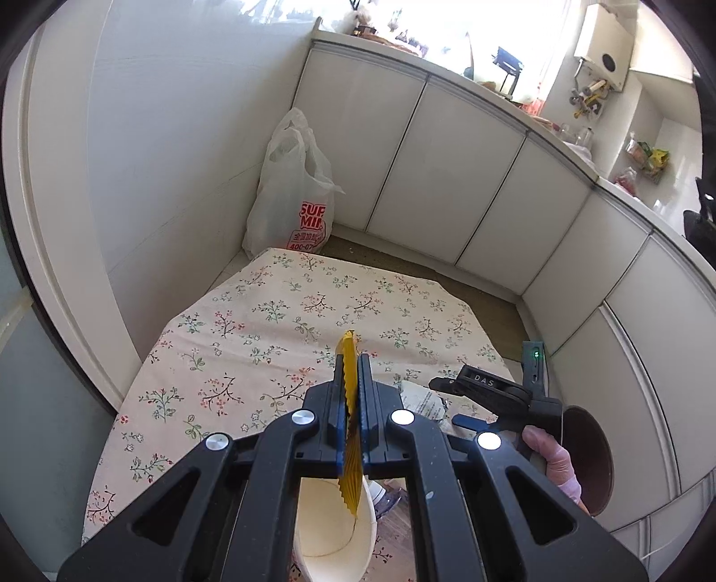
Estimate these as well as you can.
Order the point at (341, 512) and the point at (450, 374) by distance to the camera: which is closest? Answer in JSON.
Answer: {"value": "point at (341, 512)"}
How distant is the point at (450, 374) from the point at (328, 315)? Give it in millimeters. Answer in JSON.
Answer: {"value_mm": 223}
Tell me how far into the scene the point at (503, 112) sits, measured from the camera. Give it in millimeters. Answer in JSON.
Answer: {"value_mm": 680}
